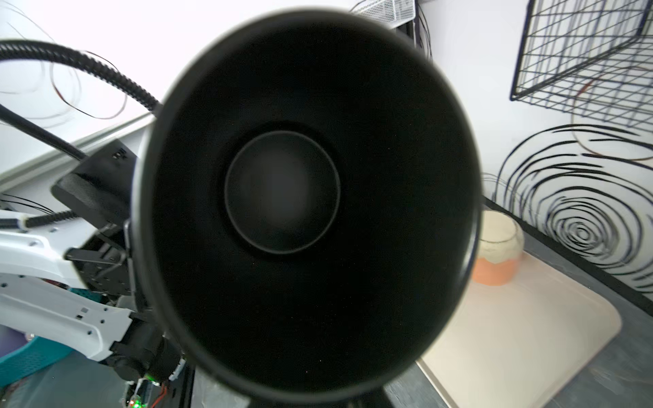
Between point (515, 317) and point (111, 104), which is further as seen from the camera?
point (111, 104)

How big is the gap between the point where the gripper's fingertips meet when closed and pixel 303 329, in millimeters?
28

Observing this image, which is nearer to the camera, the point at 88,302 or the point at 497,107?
the point at 88,302

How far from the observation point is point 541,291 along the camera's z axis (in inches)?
14.37

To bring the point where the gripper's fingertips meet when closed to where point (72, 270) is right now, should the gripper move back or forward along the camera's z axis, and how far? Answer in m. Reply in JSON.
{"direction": "forward", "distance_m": 0.141}

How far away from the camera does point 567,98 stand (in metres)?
0.348

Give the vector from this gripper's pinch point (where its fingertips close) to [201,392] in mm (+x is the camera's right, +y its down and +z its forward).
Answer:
(-217, 280, 329)

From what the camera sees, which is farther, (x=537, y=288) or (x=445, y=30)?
(x=445, y=30)

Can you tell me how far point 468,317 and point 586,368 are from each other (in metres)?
0.129

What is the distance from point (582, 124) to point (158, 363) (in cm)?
80.2

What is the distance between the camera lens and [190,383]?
1.438ft

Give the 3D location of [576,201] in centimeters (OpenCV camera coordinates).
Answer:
(43.9, -0.2, 38.8)

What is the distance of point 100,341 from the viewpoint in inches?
14.07

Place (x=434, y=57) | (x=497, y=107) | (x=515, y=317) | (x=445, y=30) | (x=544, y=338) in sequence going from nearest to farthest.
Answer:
(x=544, y=338) < (x=515, y=317) < (x=497, y=107) < (x=445, y=30) < (x=434, y=57)

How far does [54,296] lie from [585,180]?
2.730 ft

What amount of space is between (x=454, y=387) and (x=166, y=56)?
0.746 metres

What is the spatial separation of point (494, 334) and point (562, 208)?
0.843ft

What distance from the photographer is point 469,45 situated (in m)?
0.471

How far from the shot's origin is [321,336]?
0.225 ft

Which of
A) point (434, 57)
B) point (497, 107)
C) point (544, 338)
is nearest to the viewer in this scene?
point (544, 338)

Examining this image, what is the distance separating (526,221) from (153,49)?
33.13 inches

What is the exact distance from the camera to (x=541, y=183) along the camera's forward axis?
432 mm

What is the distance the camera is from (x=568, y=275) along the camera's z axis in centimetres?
37.1

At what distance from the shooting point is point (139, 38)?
448 millimetres

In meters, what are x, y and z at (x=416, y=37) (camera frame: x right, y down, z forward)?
(0.242, -0.386, 0.569)

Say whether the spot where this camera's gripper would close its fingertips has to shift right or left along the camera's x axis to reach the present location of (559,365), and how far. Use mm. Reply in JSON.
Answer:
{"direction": "right", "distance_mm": 318}

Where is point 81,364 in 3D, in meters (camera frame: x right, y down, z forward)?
(-0.574, 0.369, 0.551)
